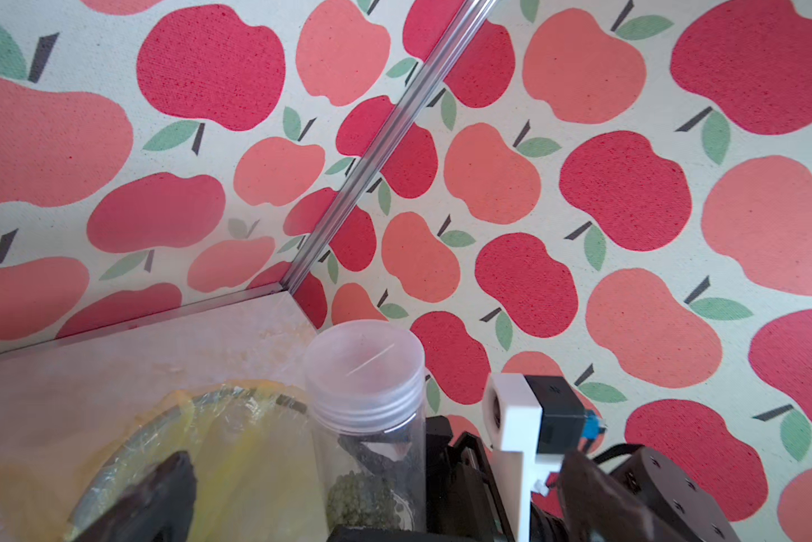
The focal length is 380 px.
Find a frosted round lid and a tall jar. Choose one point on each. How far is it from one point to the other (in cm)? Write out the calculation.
Frosted round lid: pixel (364, 394), depth ≈ 17.1 cm
Tall jar: pixel (379, 492), depth ≈ 18.2 cm
Offset in the image plane ≈ 4.8 cm
Depth offset = 18.2 - 17.1 = 1.1 cm
Distance = sqrt(offset in the image plane^2 + depth offset^2) = sqrt(4.8^2 + 1.1^2) = 4.9 cm
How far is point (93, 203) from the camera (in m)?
0.435
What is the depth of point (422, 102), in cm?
72.3
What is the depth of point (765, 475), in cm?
53.2
